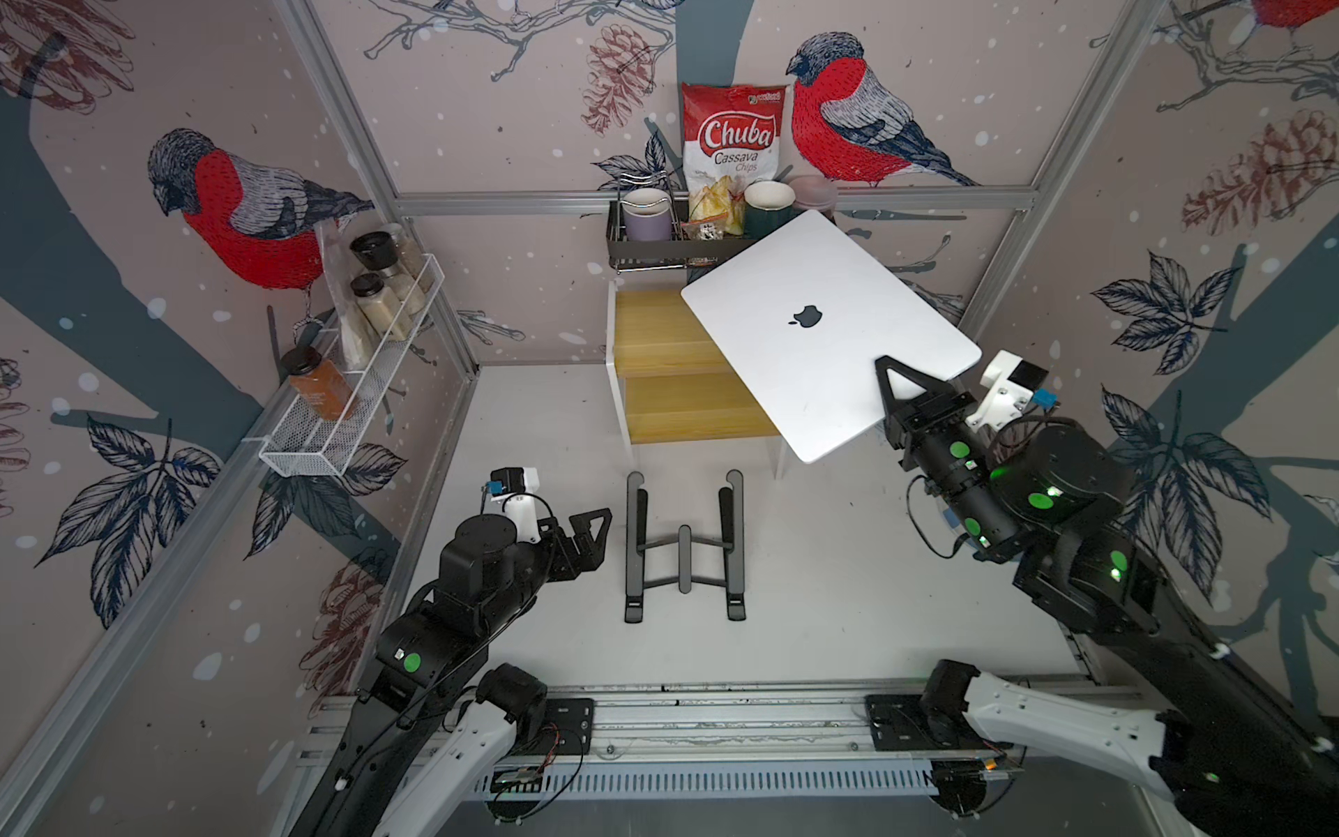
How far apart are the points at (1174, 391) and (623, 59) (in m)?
0.95
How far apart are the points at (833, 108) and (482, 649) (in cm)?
94.7
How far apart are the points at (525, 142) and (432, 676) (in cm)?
83.8
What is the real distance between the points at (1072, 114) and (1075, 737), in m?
0.92
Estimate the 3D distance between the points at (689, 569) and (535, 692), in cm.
30.1
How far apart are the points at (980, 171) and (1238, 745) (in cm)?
89.6
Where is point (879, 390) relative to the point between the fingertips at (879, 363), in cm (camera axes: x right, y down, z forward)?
-0.7, 2.8, -1.9
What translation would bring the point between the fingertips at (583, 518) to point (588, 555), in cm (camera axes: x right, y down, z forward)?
2.6, 2.1, -9.5
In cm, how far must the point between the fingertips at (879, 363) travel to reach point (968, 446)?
12.5
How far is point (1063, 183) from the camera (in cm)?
91.2
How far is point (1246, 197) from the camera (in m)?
0.61
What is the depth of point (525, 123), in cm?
87.8
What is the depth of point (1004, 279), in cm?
107.2
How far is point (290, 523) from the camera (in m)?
0.72
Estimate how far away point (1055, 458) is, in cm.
36.1
